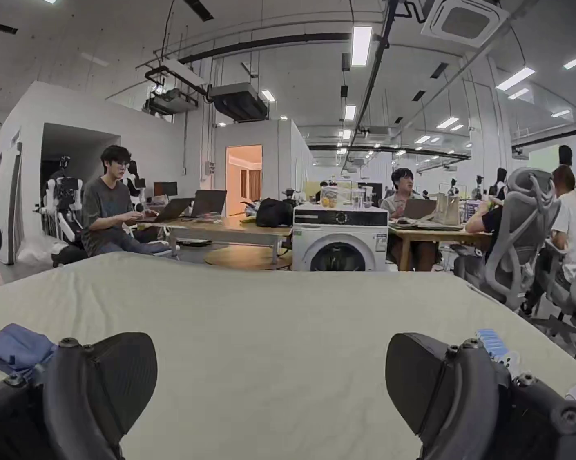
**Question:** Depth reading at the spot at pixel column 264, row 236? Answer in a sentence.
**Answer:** The spot at pixel column 264, row 236 sits about 1408 mm away.

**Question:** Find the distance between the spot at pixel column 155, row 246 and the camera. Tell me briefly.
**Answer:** Approximately 2011 mm.

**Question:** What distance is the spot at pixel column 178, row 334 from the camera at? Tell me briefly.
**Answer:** Somewhere near 515 mm.

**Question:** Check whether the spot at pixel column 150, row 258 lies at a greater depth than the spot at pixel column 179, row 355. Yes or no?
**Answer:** Yes.

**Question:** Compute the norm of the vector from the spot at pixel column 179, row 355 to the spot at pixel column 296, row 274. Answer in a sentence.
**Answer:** The distance is about 711 mm.

